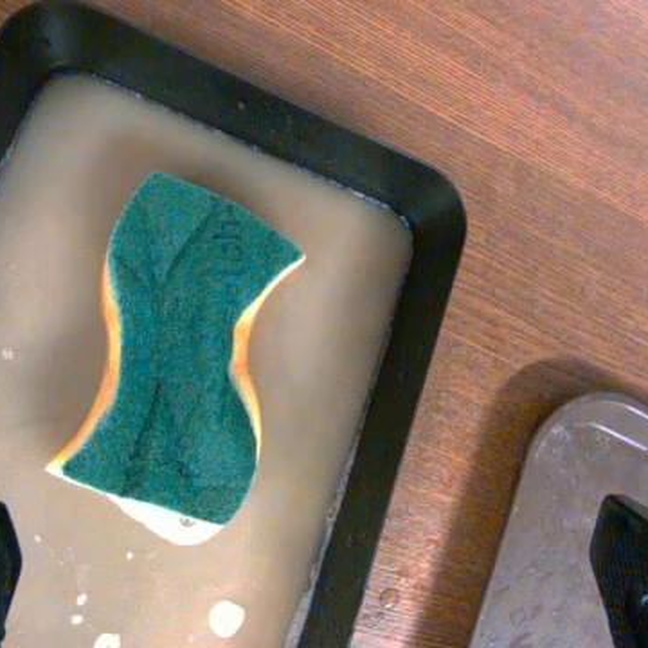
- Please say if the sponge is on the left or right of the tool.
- left
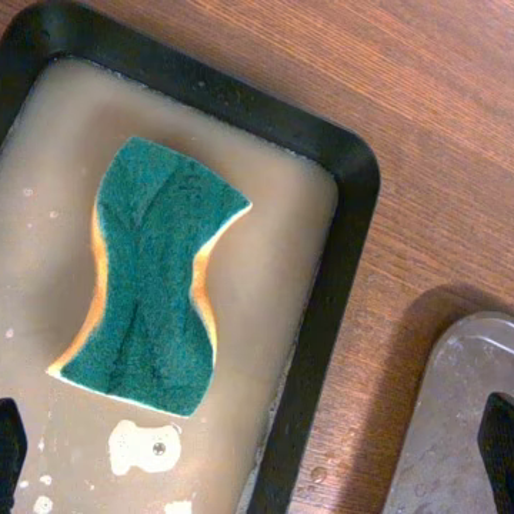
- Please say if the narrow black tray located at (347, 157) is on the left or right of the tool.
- right
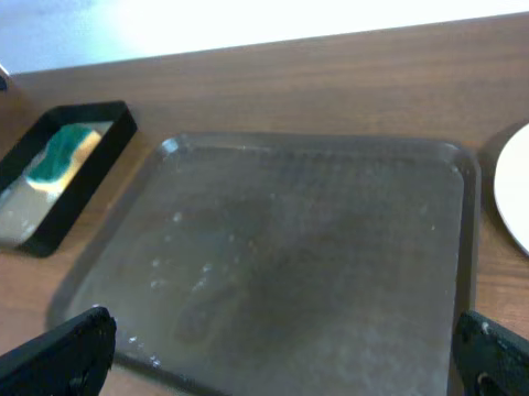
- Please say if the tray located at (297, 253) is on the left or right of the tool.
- right
